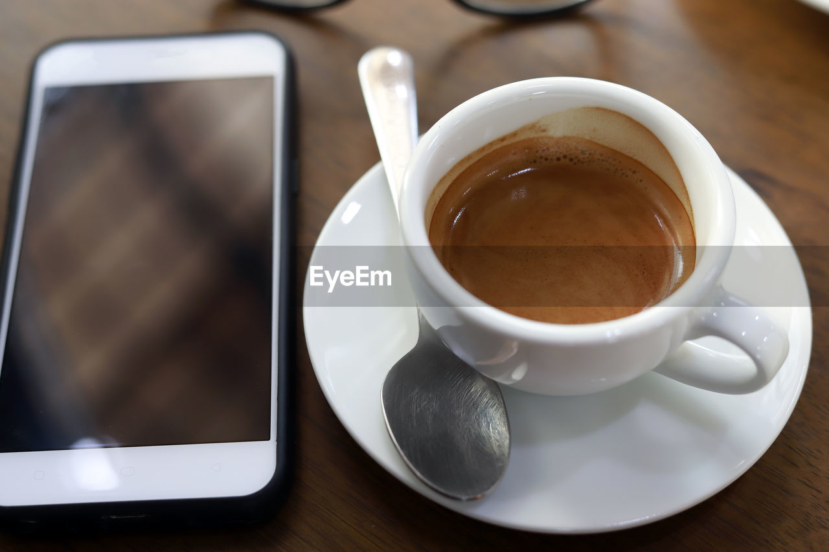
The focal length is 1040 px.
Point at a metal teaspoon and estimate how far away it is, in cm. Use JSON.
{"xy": [430, 375], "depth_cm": 26.7}
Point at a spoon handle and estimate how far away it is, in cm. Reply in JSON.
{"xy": [390, 109], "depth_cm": 31.3}
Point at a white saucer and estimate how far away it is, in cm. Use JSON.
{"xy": [573, 433], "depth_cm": 26.0}
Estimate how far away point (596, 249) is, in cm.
28.0
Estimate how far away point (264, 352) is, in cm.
28.6
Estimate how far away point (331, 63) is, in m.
0.356
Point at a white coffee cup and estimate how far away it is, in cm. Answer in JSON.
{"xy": [601, 339], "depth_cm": 22.8}
